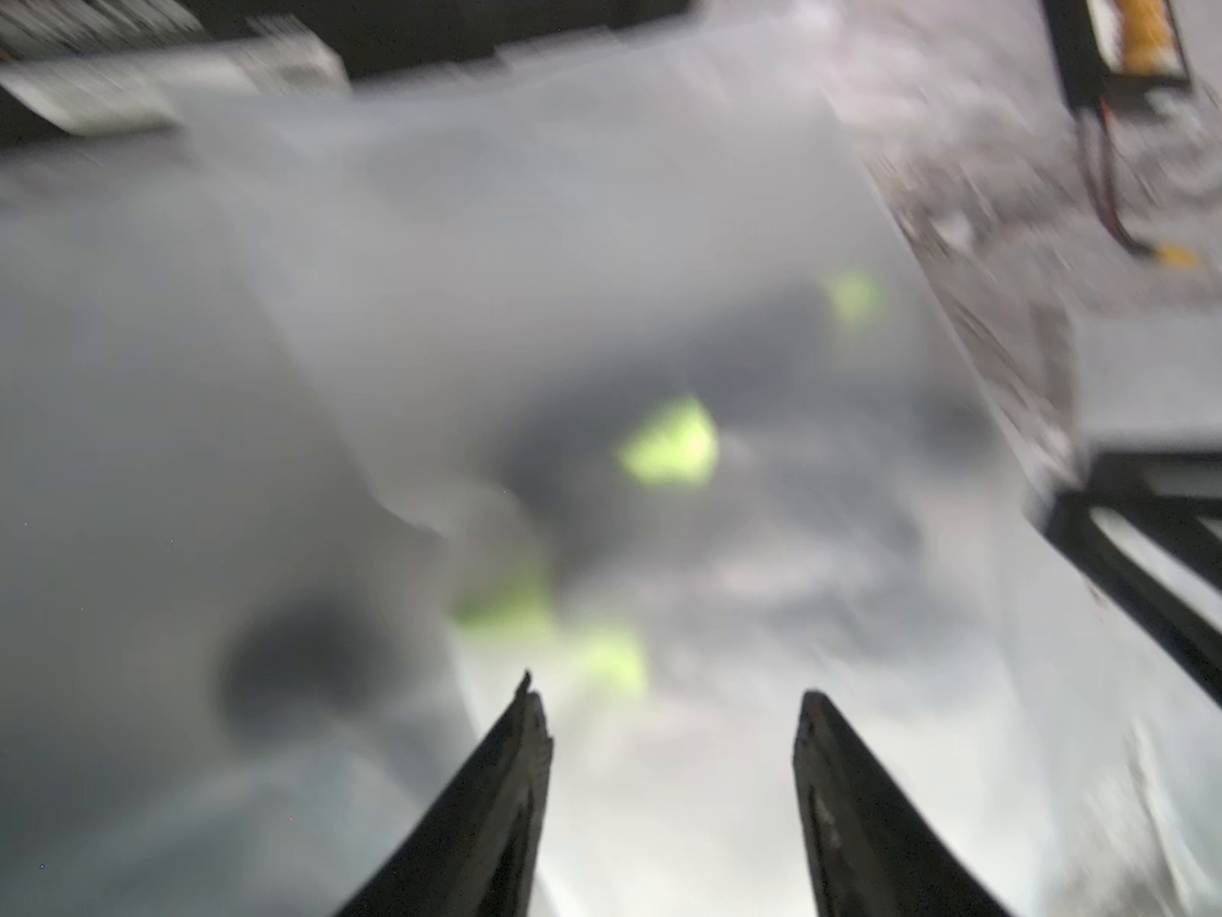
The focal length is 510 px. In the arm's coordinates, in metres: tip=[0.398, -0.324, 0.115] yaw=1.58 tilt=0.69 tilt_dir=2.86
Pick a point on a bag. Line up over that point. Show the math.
Bag: at (508, 238)
Spot straight below the gripper: (613, 632)
Error right in the image ≈ -0.043 m
Error up in the image ≈ 0.137 m
Image right, in the arm's axes = (cos(yaw), sin(yaw)) = (cos(1.58), sin(1.58)) = (-0.009, 1.000)
Image up, in the arm's axes = (-sin(yaw), cos(yaw)) = (-1.000, -0.009)
Move = error right × image right + error up × image up = -0.043 × (-0.009, 1.000) + 0.137 × (-1.000, -0.009) = (-0.137, -0.044) m
Goal = tip + move = (0.398, -0.324) + (-0.137, -0.044) = (0.261, -0.368) m
Length of the move = √((-0.137)² + (-0.044)²) = 0.144 m
Already lined up (within 0.02 m)? 0.144 ≥ 0.02, so no
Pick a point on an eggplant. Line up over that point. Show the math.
Eggplant: at (563, 468)
Spot straight below the gripper: (613, 632)
Error right in the image ≈ -0.019 m
Error up in the image ≈ 0.055 m
Image right, in the arm's axes = (cos(yaw), sin(yaw)) = (cos(1.58), sin(1.58)) = (-0.009, 1.000)
Image up, in the arm's axes = (-sin(yaw), cos(yaw)) = (-1.000, -0.009)
Move = error right × image right + error up × image up = -0.019 × (-0.009, 1.000) + 0.055 × (-1.000, -0.009) = (-0.055, -0.019) m
Goal = tip + move = (0.398, -0.324) + (-0.055, -0.019) = (0.343, -0.343) m
Length of the move = √((-0.055)² + (-0.019)²) = 0.058 m
Already lined up (within 0.02 m)? 0.058 ≥ 0.02, so no
